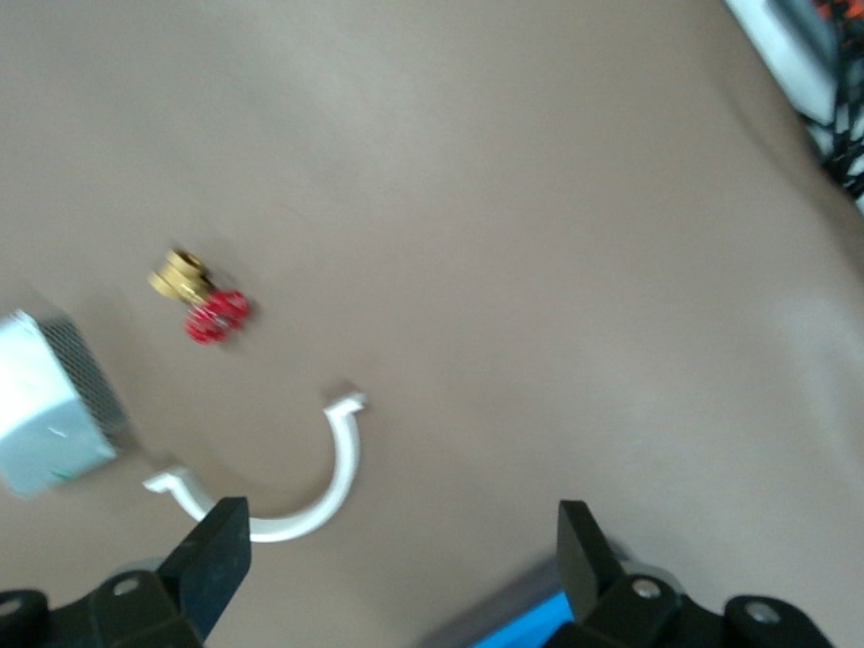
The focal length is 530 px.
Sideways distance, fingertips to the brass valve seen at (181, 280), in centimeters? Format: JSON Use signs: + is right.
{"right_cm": -19.2}
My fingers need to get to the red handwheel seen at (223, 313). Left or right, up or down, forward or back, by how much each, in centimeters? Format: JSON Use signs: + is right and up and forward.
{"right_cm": -15.4, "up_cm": 5.3, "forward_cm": 24.2}
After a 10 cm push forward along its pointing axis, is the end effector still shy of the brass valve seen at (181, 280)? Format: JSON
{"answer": true}
